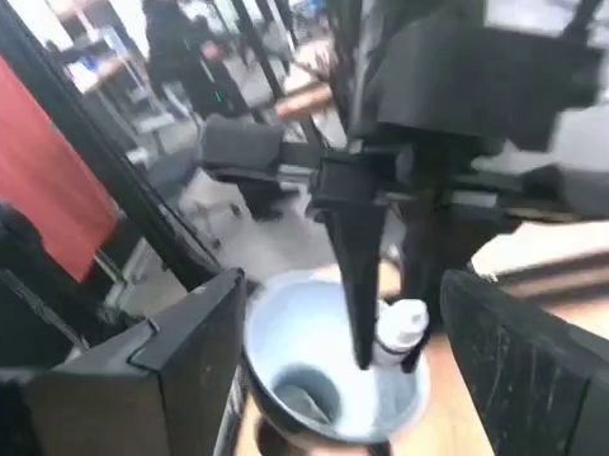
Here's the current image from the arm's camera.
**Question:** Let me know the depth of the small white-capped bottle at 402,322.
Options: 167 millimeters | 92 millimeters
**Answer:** 167 millimeters

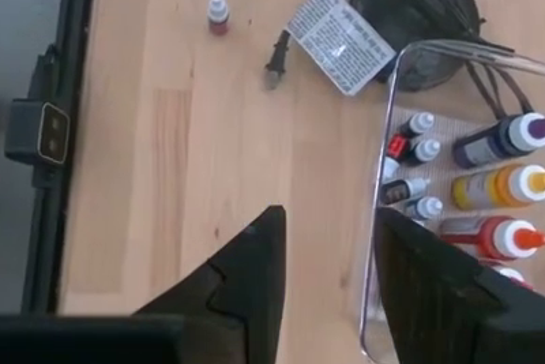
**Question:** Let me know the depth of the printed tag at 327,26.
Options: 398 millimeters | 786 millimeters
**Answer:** 398 millimeters

